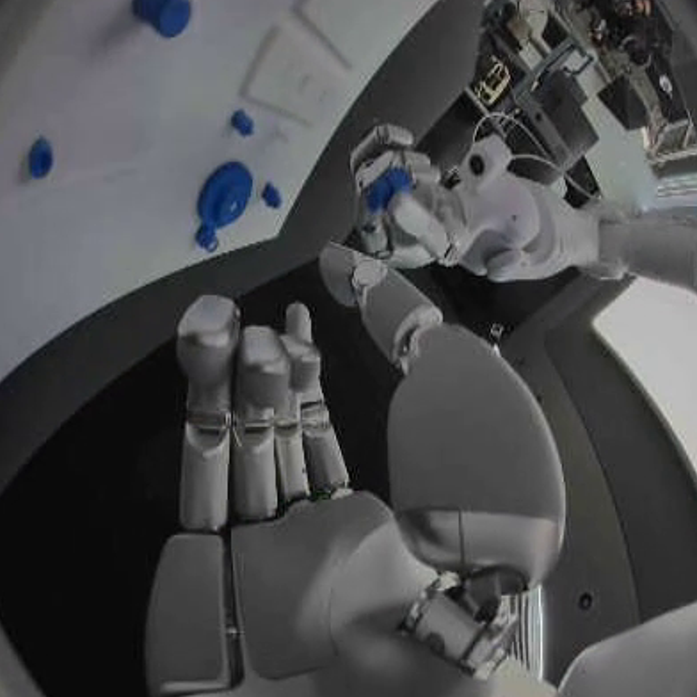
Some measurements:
the spot at pixel (285, 237) or the spot at pixel (445, 160) in front ... the spot at pixel (285, 237)
true distance the spot at pixel (285, 237) to the spot at pixel (260, 240) ... 85 mm
farther item, the spot at pixel (512, 303) vs the spot at pixel (194, 160) ... the spot at pixel (512, 303)
the spot at pixel (463, 104) distance from lens ... 926 mm
distance camera to the spot at pixel (184, 248) ... 205 mm
straight-line distance the spot at pixel (194, 160) to the spot at pixel (512, 303) ... 3377 mm
